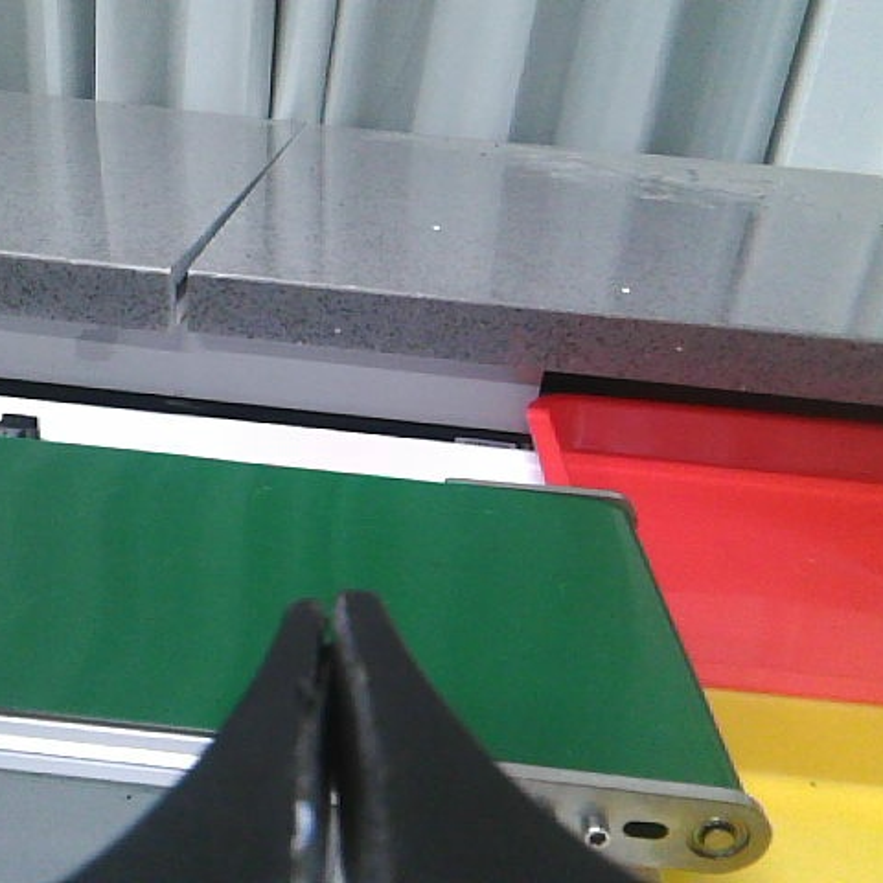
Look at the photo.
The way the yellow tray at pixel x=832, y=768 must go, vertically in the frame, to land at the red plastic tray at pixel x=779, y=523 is up.
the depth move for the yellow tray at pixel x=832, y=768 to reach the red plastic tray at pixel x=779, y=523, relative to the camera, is farther
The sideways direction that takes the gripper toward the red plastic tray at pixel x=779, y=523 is right.
